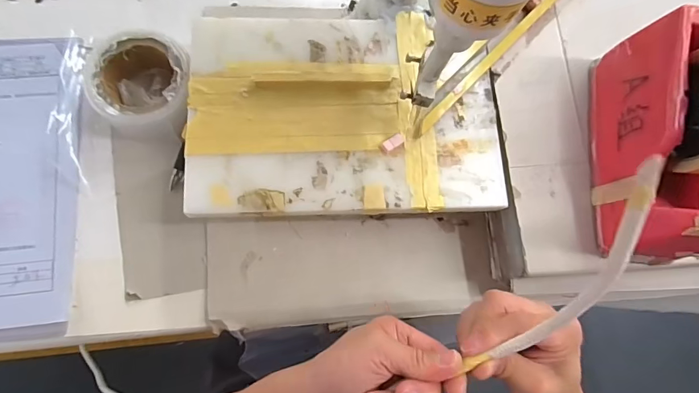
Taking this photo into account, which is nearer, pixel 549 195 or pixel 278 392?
pixel 278 392

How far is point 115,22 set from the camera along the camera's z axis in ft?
1.441

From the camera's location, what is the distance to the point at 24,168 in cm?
39.1

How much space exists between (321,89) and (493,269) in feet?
0.842

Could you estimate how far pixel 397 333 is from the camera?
313 mm

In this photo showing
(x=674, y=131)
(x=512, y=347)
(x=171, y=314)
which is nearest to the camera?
(x=512, y=347)

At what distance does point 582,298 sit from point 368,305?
7.95 inches

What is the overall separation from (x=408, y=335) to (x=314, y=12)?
0.378m

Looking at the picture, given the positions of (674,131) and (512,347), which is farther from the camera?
(674,131)

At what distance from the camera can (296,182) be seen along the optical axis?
1.205 feet

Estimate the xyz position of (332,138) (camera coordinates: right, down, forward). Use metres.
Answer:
(-0.017, -0.055, 0.380)

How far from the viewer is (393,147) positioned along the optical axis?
37.9cm

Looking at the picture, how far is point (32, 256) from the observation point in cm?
37.7

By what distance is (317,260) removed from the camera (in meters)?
0.411

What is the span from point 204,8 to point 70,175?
23.6 centimetres

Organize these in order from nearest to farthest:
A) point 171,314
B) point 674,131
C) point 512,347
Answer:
1. point 512,347
2. point 674,131
3. point 171,314

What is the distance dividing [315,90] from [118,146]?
0.217 metres

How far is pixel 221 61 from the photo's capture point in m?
0.385

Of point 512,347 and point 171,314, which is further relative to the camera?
point 171,314

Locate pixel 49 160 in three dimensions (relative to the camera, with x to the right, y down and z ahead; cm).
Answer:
(-30.3, -3.6, 39.1)

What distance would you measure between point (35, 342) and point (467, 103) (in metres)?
0.481

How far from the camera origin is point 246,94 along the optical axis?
378 millimetres

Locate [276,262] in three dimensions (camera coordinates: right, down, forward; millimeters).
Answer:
(-76, 68, 406)
